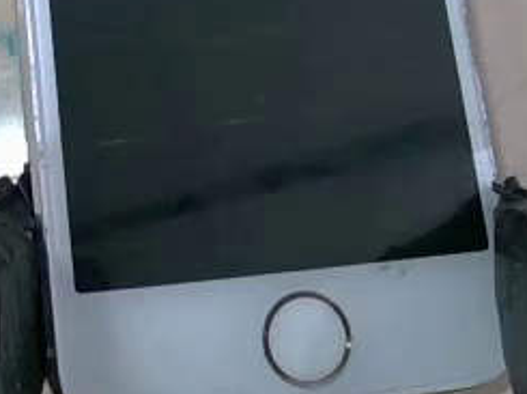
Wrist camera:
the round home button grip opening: 1.0 cm
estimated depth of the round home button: 9.7 cm
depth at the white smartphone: 10.0 cm
